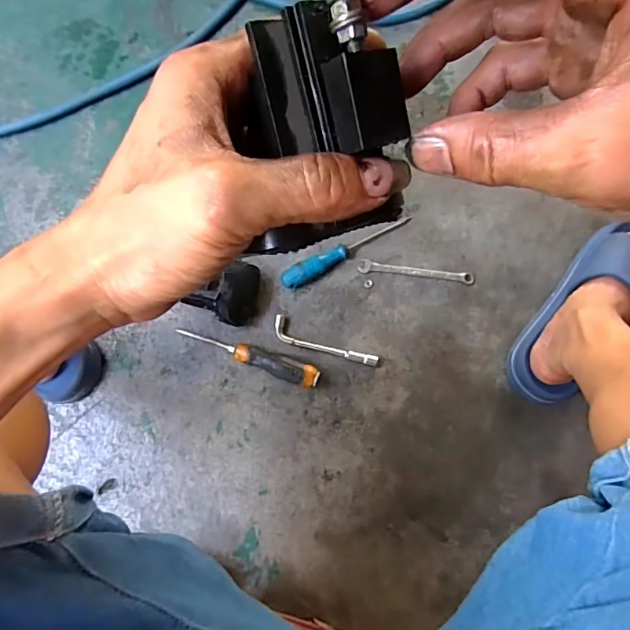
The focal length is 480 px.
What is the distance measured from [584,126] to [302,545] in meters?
0.572

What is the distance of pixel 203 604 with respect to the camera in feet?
1.014

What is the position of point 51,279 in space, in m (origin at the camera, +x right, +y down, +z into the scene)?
(-0.091, -0.012, 0.164)

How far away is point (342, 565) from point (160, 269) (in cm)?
53.6

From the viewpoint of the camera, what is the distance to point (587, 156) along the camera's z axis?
0.440 feet

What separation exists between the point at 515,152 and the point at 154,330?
56.4 cm

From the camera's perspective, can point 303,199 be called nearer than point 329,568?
Yes

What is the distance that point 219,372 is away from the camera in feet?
2.055

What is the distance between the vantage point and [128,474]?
0.602 m

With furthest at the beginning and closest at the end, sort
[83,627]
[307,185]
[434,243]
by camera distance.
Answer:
1. [434,243]
2. [83,627]
3. [307,185]

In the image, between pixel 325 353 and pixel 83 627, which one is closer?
pixel 83 627

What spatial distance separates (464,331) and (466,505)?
0.222m

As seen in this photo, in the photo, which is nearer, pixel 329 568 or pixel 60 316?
pixel 60 316

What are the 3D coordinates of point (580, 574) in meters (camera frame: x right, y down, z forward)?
(0.147, 0.144, 0.264)

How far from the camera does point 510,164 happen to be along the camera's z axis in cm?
15.2

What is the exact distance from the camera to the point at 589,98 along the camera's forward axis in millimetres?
135

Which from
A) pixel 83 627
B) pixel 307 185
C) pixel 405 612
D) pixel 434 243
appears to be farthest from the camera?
pixel 434 243

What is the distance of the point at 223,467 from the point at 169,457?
0.070 metres

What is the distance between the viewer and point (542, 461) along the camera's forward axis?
1.981ft

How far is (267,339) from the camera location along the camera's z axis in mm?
639

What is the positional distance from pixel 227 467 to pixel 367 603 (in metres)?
0.233

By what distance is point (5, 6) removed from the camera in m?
0.724

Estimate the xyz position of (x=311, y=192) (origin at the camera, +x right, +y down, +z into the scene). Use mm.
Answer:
(-1, -41, 158)
